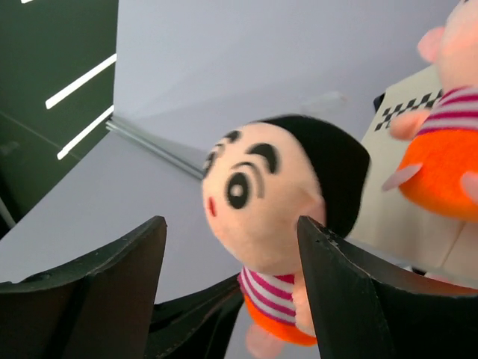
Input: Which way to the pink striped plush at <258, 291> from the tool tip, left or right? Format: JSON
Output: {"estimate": "right"}
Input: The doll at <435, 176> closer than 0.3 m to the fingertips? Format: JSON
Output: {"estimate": true}
